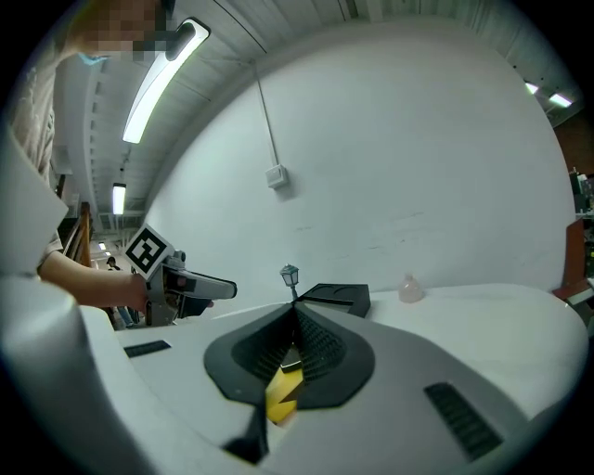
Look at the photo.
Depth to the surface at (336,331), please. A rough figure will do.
Approx. 7cm.
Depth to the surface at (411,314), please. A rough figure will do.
Approx. 30cm.
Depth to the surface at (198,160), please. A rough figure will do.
Approx. 97cm.
